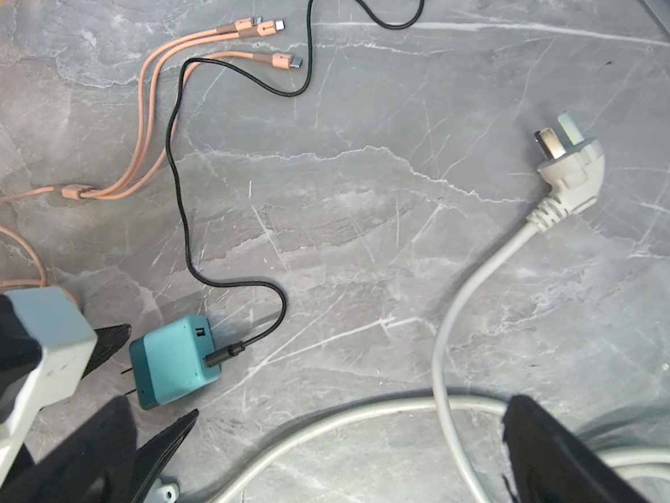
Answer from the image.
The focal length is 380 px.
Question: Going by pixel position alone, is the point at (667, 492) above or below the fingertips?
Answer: below

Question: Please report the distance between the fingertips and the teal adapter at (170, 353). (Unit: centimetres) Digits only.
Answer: 17.5

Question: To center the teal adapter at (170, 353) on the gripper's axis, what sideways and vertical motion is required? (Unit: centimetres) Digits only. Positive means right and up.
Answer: -9.4, -9.8

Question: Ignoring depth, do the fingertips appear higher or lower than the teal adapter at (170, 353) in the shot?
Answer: lower

